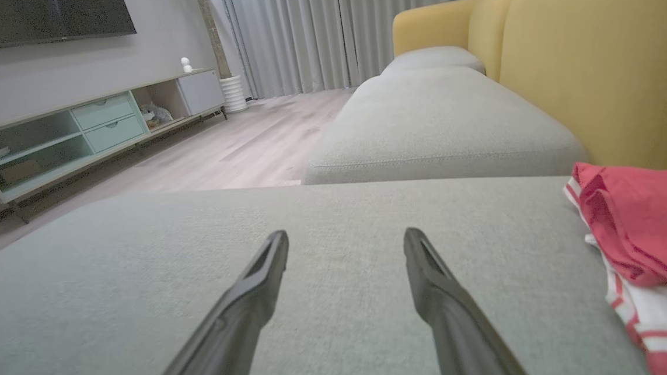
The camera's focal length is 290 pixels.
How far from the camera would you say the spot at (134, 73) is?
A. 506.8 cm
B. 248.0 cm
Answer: B.
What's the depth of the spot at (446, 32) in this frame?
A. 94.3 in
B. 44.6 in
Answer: A.
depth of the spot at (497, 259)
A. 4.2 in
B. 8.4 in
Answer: B.
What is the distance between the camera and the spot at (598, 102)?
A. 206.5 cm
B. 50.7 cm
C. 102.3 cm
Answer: B.
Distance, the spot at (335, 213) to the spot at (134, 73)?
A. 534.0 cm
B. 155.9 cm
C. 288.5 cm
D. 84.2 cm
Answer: C.
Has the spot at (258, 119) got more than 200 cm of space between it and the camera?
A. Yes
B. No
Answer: A.
